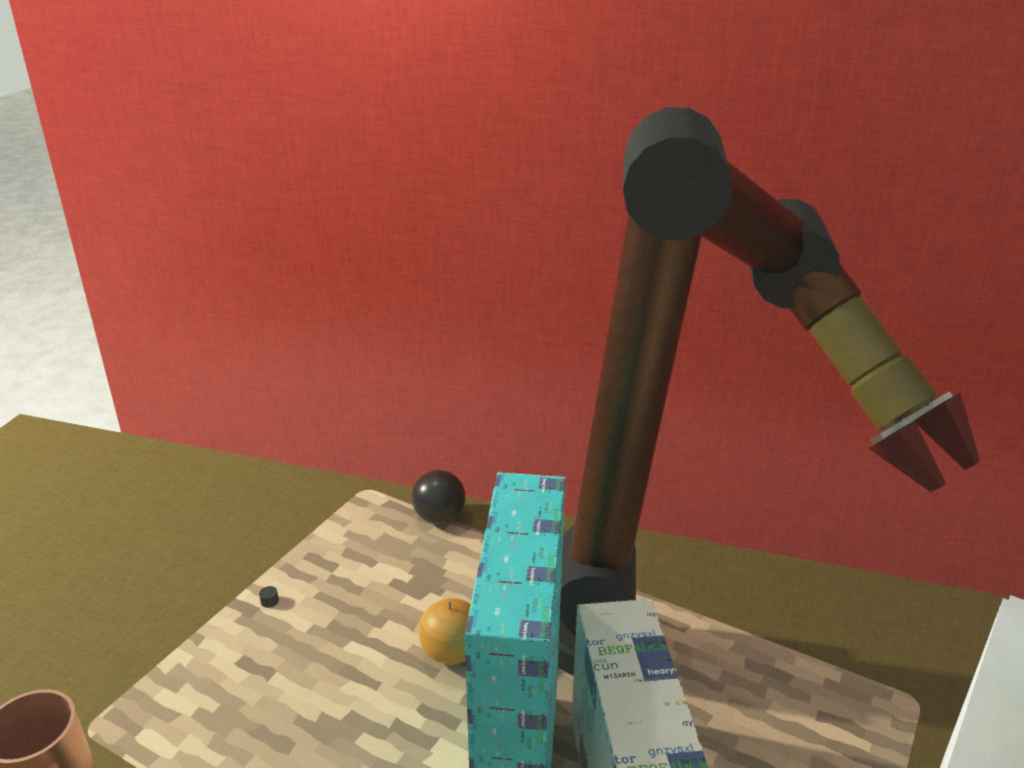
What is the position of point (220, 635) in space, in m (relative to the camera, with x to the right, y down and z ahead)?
(-0.311, 0.268, 0.984)

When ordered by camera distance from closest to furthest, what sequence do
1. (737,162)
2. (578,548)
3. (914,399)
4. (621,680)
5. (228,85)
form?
(621,680)
(914,399)
(578,548)
(737,162)
(228,85)

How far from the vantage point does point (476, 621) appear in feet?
2.067

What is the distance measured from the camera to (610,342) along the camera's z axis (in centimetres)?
77.4

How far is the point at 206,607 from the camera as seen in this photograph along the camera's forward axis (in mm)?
1019

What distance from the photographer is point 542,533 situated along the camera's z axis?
70.9 cm

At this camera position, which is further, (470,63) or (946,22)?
(470,63)

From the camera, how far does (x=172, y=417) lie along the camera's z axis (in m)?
1.552

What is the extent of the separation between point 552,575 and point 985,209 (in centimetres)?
69.8

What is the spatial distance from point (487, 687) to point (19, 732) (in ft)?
1.456

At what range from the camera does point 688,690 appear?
3.026ft

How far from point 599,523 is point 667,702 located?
18.4cm

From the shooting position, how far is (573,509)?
4.611 ft

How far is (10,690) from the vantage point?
3.020 ft

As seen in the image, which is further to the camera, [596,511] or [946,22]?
[946,22]

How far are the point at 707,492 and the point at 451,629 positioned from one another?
0.535 meters

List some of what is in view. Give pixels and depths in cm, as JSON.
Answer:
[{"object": "box", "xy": [516, 626], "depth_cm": 62.6}, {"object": "cap", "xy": [268, 596], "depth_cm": 101.5}]

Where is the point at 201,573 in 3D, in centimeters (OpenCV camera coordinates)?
(-35.9, 21.9, 106.6)
